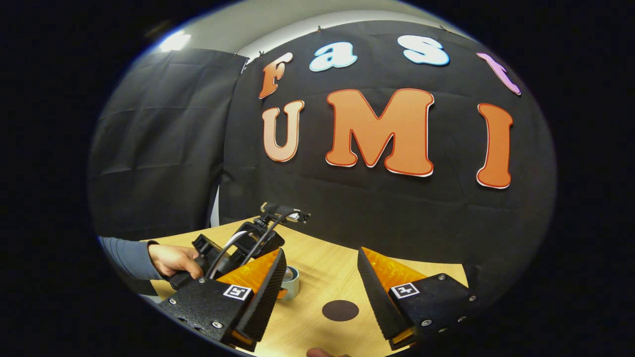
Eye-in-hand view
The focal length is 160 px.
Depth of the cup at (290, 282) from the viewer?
12.4 in from the camera.

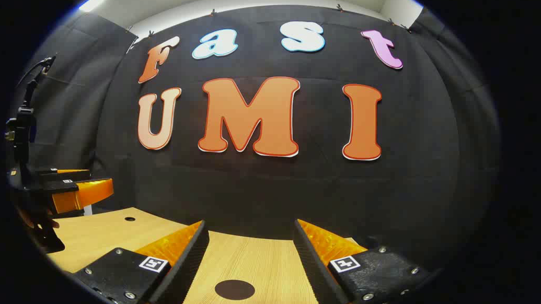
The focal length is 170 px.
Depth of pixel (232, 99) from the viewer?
23.1 in from the camera.

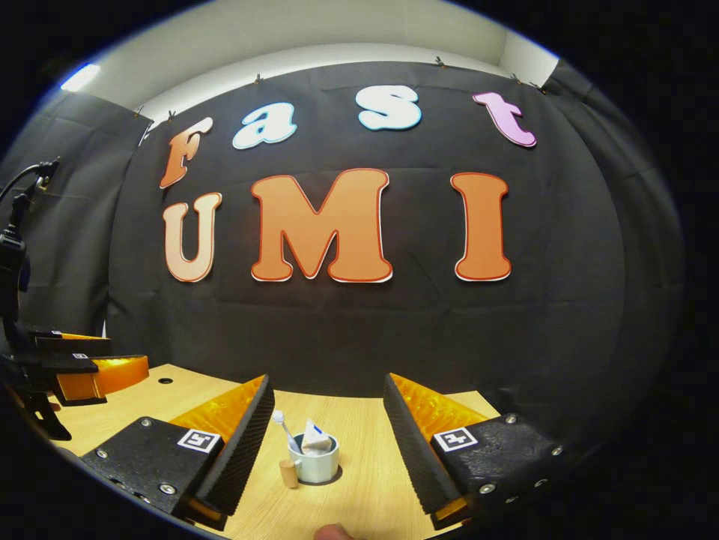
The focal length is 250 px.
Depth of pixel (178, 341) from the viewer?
25.7 in from the camera.

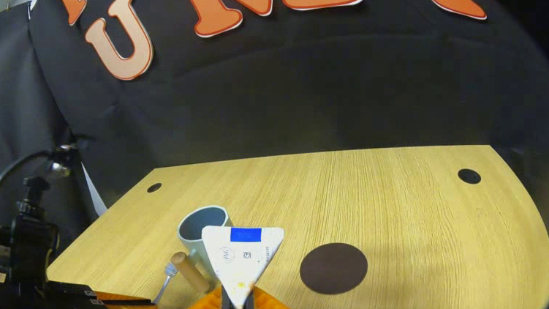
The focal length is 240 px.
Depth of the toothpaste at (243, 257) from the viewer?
4.8 in from the camera.

